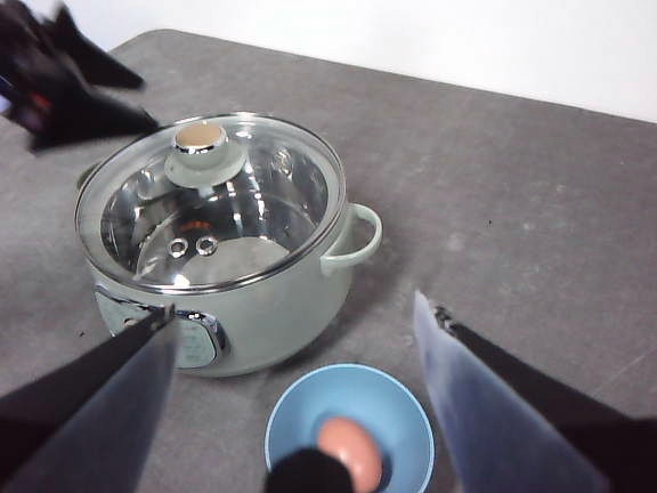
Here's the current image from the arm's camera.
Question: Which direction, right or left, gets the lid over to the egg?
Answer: Right

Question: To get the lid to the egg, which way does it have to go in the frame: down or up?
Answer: Down

